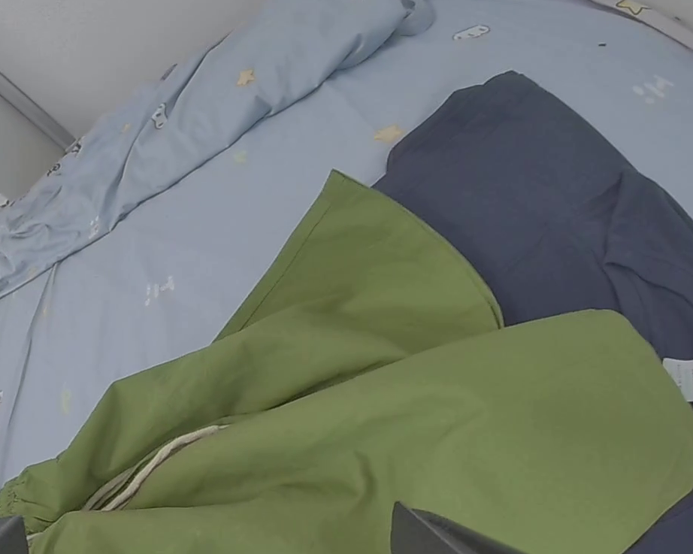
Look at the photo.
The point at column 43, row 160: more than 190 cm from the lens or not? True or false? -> False.
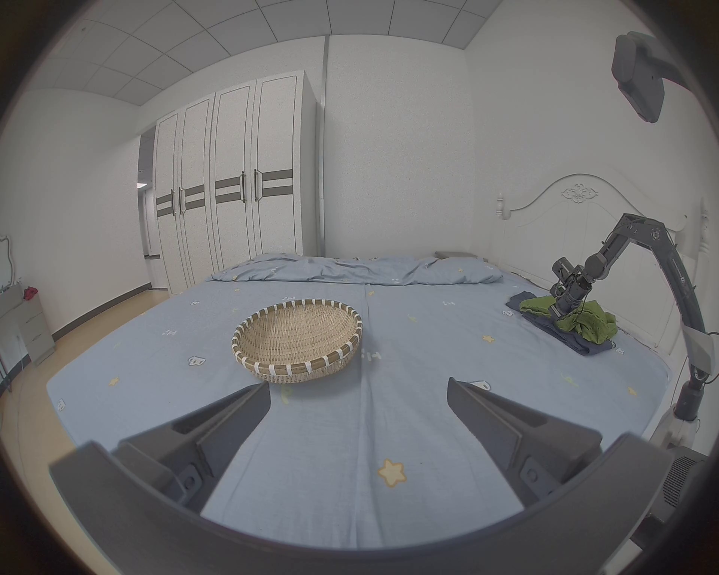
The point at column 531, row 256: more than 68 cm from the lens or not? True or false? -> True.
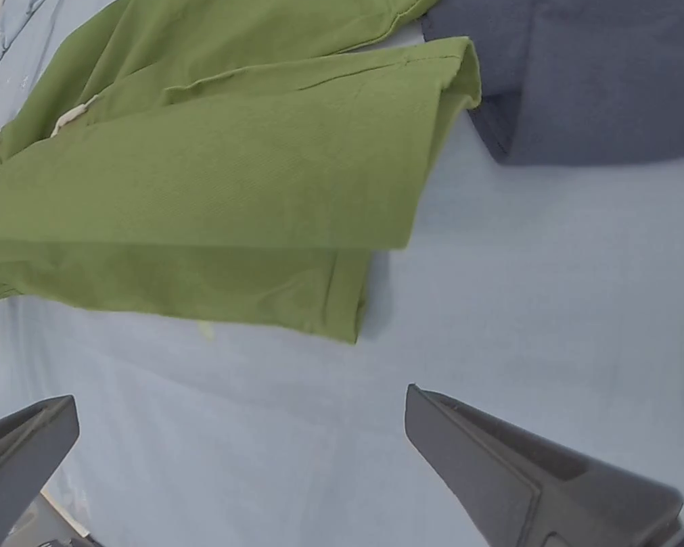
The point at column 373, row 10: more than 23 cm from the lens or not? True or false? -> False.
